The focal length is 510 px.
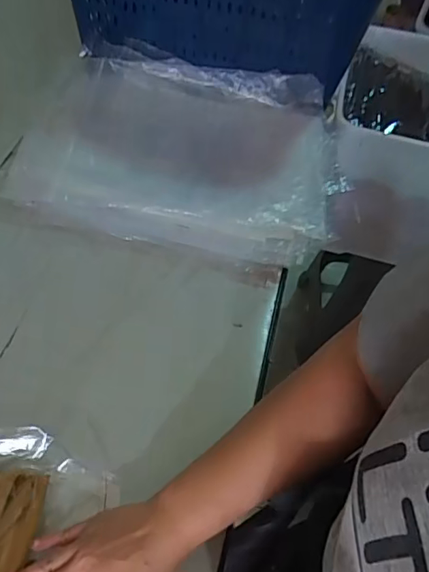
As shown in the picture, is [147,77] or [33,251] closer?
[33,251]

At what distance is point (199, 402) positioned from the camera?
1.799ft

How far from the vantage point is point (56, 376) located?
55.8 cm

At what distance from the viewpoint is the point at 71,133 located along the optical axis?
0.755 metres

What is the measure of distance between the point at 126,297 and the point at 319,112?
46.8 cm

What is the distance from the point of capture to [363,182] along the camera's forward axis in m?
0.909

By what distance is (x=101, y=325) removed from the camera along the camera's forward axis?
618 mm

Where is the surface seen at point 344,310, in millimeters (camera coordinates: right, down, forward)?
(350, 69, 1408)

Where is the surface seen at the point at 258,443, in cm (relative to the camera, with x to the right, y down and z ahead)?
(3.5, 12.8, 41.2)

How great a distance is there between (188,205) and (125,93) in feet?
0.790

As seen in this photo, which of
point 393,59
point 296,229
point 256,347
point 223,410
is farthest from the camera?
point 393,59

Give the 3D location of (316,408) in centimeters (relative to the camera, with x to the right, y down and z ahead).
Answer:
(7.9, 9.6, 40.4)

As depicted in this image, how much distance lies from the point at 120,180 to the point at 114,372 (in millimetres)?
289

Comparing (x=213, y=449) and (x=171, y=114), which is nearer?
(x=213, y=449)

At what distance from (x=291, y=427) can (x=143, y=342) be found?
252mm

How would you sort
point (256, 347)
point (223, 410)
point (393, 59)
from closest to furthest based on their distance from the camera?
point (223, 410), point (256, 347), point (393, 59)

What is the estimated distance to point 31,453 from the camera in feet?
1.567

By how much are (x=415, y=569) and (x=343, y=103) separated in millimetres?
918

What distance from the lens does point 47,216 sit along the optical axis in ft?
2.227

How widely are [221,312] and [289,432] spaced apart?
0.858 ft

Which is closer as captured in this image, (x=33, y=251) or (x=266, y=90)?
(x=33, y=251)

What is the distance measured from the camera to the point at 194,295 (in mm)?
661

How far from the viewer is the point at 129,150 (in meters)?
0.764
